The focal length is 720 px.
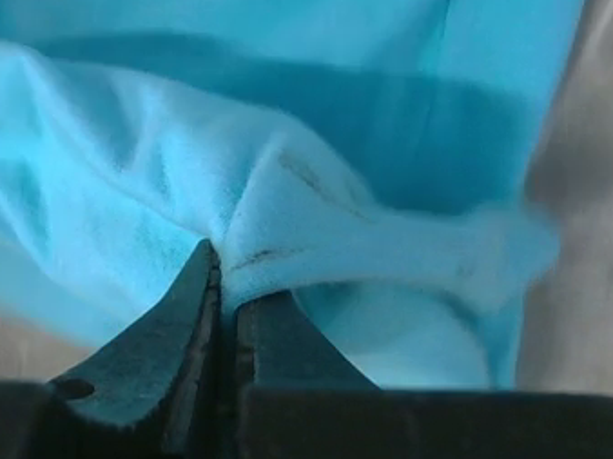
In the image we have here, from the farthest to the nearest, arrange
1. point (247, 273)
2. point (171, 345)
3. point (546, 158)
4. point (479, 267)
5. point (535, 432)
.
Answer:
1. point (546, 158)
2. point (479, 267)
3. point (247, 273)
4. point (171, 345)
5. point (535, 432)

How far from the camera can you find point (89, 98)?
184 millimetres

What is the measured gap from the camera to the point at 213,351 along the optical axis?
94 mm

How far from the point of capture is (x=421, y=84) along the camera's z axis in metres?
0.205

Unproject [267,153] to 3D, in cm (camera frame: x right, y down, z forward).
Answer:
(-0.8, -1.5, 14.1)

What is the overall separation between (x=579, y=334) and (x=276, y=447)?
210 mm

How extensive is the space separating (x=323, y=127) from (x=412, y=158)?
0.096 feet

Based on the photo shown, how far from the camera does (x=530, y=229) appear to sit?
0.201 meters

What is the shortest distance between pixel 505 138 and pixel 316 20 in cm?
6.6

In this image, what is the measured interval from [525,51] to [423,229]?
0.062 m

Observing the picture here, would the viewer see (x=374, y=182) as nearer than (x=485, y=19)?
No

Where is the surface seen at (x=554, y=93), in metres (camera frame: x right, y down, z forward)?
(0.067, -0.037, 0.196)

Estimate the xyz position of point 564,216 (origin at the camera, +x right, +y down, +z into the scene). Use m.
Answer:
(0.075, -0.004, 0.212)

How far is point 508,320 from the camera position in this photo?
0.671ft

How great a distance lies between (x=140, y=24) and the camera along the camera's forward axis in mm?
241

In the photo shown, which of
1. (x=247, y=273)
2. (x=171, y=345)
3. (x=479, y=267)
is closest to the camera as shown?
(x=171, y=345)

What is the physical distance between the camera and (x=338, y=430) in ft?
0.109

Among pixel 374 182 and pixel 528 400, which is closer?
pixel 528 400

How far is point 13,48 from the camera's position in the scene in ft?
0.651

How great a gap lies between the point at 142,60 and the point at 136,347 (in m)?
0.175

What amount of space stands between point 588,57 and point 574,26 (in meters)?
0.010

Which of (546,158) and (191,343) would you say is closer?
(191,343)

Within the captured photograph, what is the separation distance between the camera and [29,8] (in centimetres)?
25.9
